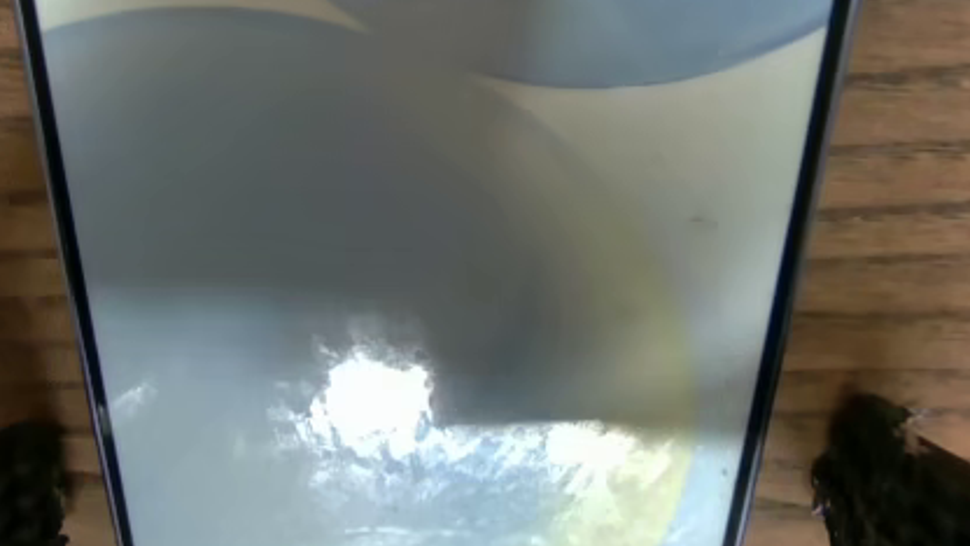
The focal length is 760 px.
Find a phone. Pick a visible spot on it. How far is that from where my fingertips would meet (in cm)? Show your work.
Where the fingertips would meet: pixel (414, 462), depth ≈ 9.5 cm
Phone: pixel (437, 45), depth ≈ 7.0 cm
Forward = object depth − fingertip depth = 7.0 − 9.5 = -2.5 cm
Right of the fingertips ≈ 0.2 cm
Down from the fingertips ≈ -4.8 cm
Straight-line distance = √(forward² + right² + down²) = √((-2.5)² + 0.2² + (-4.8)²) = 5.4 cm
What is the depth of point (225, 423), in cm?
8.6
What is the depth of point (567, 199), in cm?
7.6
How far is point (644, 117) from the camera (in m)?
0.07
